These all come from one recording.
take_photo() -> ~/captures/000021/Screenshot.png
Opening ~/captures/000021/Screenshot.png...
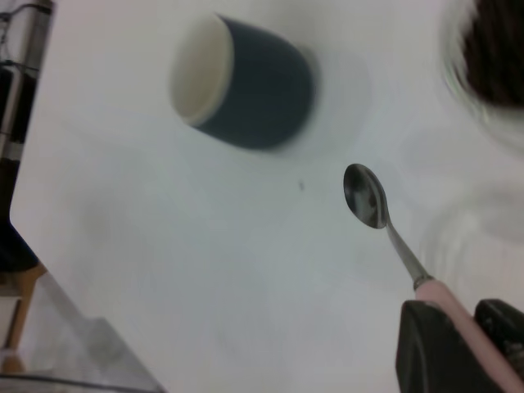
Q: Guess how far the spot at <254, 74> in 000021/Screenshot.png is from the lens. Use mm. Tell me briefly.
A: About 350mm from the camera.
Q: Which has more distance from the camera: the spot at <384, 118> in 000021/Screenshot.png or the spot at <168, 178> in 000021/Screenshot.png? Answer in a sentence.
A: I'd go with the spot at <168, 178> in 000021/Screenshot.png.
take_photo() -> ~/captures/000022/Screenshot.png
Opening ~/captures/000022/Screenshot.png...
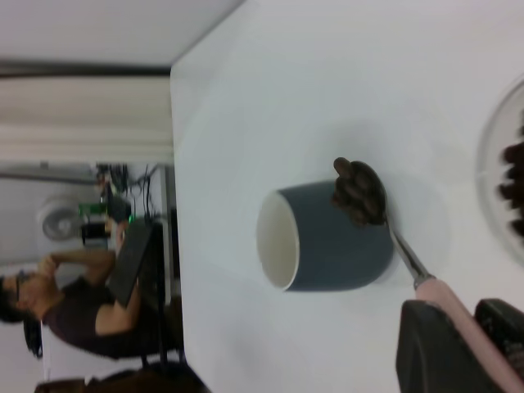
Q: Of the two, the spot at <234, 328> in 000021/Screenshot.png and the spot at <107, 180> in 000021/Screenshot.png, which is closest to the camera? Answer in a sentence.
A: It looks like the spot at <234, 328> in 000021/Screenshot.png is nearer.
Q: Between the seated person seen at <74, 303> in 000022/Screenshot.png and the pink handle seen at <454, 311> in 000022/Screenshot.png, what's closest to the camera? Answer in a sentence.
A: The pink handle is nearer.
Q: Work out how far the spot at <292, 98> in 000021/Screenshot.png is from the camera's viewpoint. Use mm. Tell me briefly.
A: Around 382mm.
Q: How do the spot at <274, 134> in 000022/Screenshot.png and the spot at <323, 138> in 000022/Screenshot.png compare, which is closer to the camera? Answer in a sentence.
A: It looks like the spot at <323, 138> in 000022/Screenshot.png is nearer.
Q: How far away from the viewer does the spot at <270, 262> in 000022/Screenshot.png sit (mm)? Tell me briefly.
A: 407mm.
